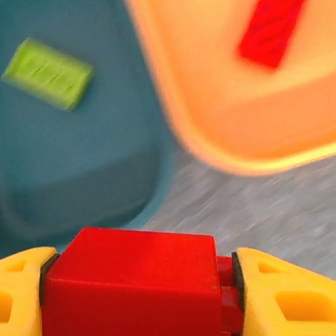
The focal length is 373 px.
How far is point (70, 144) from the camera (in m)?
0.290
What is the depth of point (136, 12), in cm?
22.7
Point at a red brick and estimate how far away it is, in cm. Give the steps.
Pixel: (130, 270)
Edge pixels: (43, 294), (223, 294)
Span in pixels = 223 − 43 = 180 px
Real span ≈ 3.4 cm
Distance = focal length × real span ÷ span in pixels = 373 × 3.4 ÷ 180 = 7.0 cm
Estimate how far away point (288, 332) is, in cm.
5.7
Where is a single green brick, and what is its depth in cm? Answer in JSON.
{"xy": [47, 73], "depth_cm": 29.3}
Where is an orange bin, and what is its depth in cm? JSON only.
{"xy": [334, 94], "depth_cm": 25.7}
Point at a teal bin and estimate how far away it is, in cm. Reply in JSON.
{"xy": [77, 170], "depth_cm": 28.5}
